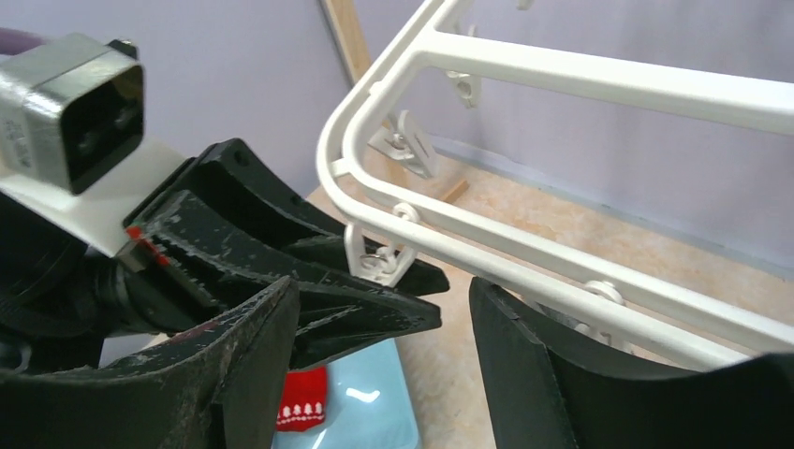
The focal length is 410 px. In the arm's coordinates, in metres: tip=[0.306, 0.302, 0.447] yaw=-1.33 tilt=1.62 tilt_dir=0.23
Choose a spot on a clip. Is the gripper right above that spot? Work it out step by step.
Clip: pixel (379, 260)
Spot straight below the gripper: (405, 329)
Offset right in the picture ≈ -0.008 m
Offset up in the picture ≈ 0.027 m
Picture right, in the arm's axes = (cos(yaw), sin(yaw)) = (cos(-1.33), sin(-1.33)) = (0.238, -0.971)
Picture up, in the arm's axes = (-sin(yaw), cos(yaw)) = (0.971, 0.238)
Move = offset right × picture right + offset up × picture up = -0.008 × (0.238, -0.971) + 0.027 × (0.971, 0.238) = (0.024, 0.014) m
Goal = tip + move = (0.306, 0.302) + (0.024, 0.014) = (0.330, 0.316) m
Length of the move = √(0.024² + 0.014²) = 0.028 m
Lined up (within 0.02 m)? 0.028 ≥ 0.02, so no
